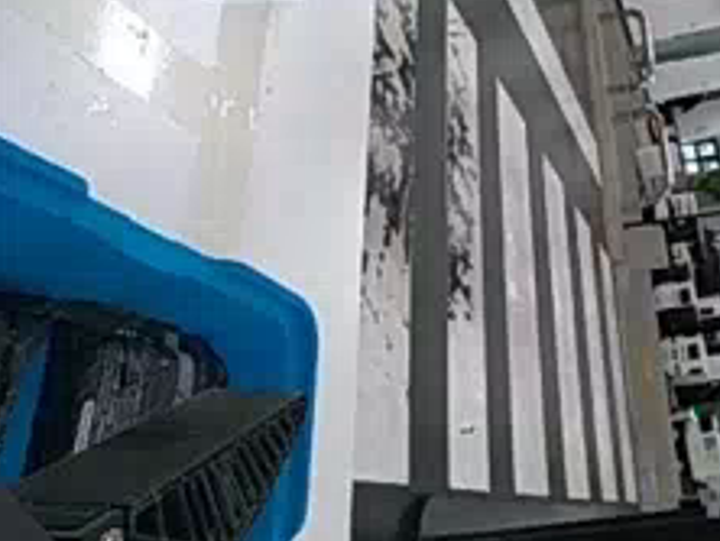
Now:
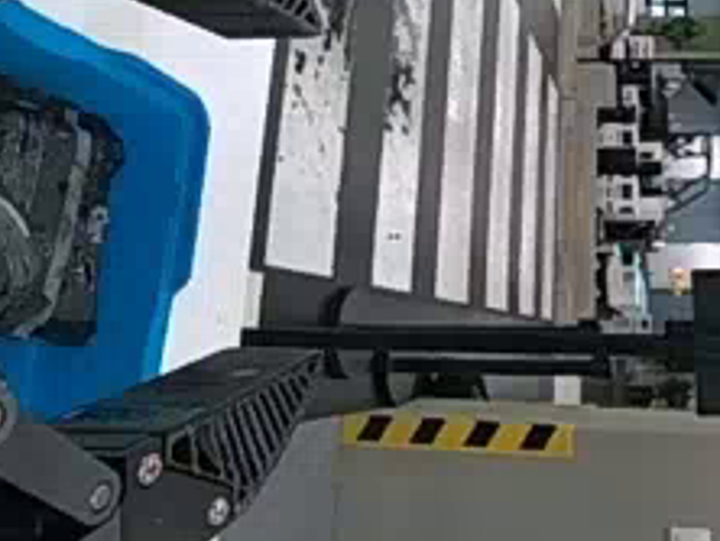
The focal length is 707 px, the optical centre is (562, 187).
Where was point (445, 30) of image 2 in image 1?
[497, 214]
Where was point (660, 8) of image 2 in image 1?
[694, 164]
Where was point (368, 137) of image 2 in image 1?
[433, 329]
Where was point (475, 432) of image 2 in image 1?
out of view
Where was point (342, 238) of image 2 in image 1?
[415, 439]
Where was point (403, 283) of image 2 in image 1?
[481, 482]
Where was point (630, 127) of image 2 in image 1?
[686, 285]
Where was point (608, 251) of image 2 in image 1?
[684, 418]
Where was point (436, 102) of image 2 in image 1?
[495, 284]
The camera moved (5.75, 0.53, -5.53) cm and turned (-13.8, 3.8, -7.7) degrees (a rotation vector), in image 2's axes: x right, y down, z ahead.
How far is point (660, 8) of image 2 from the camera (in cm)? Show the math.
In image 1: (694, 164)
Lens distortion: small
Without the rotation = (694, 164) rotated by (13.8, -3.8, 7.7) degrees = (663, 6)
Shift in x = 663 - 660 = 3 px, too small to triangulate
Depth ≈ 1134.9 cm
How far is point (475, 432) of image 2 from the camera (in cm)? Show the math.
In image 1: out of view, so can't triangulate
Depth ≈ 232.6 cm
